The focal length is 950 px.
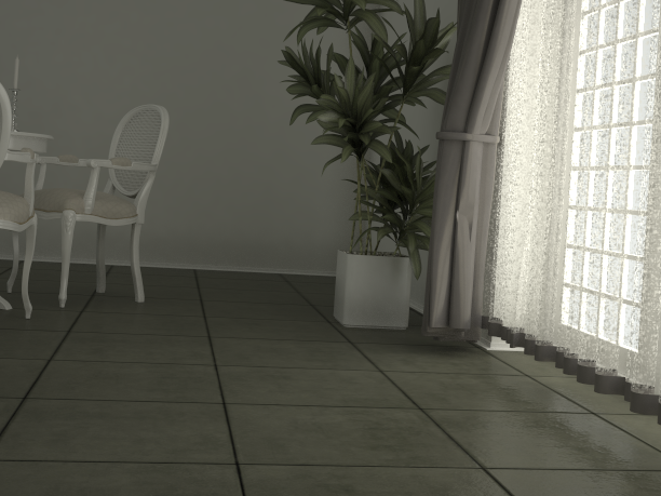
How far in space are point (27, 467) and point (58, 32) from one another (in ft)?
16.9

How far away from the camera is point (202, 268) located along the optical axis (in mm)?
7049

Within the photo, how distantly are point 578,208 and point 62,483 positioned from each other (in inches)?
75.1

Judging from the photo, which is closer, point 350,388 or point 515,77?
point 350,388

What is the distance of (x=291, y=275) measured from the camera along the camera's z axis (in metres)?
7.07

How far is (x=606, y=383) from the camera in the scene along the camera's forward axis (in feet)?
9.77

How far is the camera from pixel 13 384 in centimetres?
302

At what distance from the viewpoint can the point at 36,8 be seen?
6.72 m

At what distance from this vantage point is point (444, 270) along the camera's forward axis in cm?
404

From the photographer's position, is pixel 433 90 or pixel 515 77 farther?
pixel 433 90

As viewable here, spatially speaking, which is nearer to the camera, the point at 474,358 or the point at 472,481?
the point at 472,481

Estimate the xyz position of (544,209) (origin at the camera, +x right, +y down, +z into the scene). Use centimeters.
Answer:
(80, -15, 356)

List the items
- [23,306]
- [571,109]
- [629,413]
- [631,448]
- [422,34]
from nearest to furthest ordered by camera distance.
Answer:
[631,448] < [629,413] < [571,109] < [422,34] < [23,306]

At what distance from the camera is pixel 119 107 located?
270 inches

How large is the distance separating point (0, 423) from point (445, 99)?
2262 millimetres

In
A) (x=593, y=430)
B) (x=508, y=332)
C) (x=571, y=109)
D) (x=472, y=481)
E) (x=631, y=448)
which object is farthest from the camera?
(x=508, y=332)

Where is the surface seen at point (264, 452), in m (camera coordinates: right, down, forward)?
(-0.17, 0.51, 2.46)

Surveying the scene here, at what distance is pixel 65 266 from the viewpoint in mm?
4683

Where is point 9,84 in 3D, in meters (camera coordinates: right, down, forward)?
(-2.28, -1.16, 6.74)

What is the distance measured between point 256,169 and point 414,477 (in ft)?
16.1

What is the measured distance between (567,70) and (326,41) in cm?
388

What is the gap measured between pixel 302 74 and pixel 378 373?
178 cm

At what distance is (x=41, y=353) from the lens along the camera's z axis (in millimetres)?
3522
